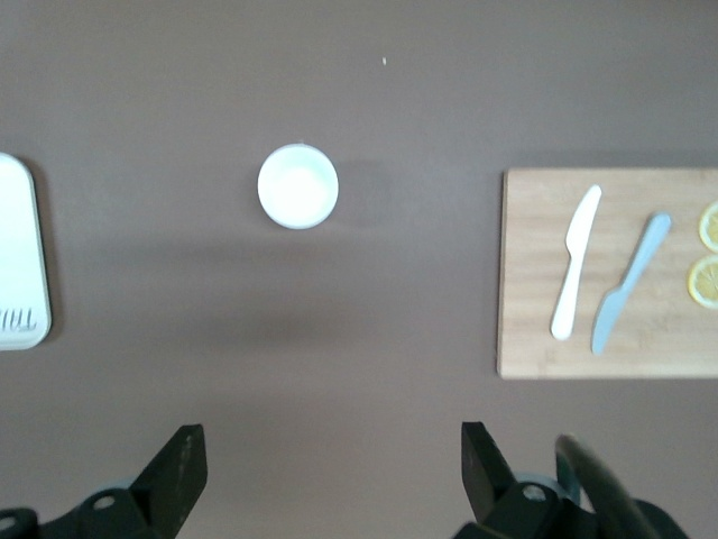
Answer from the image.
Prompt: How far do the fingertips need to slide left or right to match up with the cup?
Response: left by 5 centimetres

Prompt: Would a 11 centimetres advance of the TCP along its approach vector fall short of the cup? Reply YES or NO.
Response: YES

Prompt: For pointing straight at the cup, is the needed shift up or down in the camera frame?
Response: up

